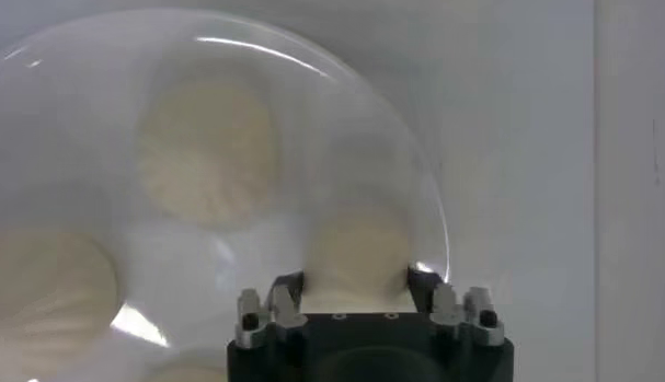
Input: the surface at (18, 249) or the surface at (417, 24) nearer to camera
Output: The surface at (18, 249)
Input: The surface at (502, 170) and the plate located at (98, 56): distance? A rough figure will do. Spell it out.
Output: Eleven inches
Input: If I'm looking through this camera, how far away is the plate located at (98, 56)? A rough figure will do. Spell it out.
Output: Eight inches
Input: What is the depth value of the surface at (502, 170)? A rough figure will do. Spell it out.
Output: Eleven inches
